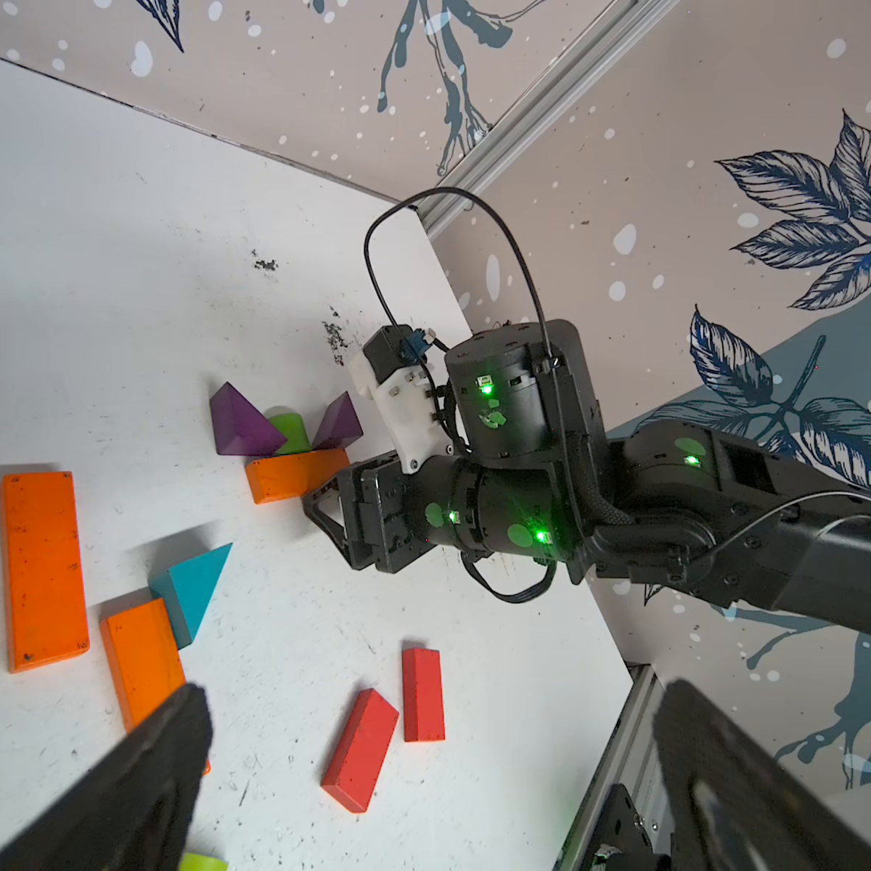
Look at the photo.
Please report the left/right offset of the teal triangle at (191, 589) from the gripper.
0.134 meters to the left.

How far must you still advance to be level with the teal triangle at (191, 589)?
0.143 meters.

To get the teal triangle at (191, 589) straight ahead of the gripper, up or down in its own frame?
Down.

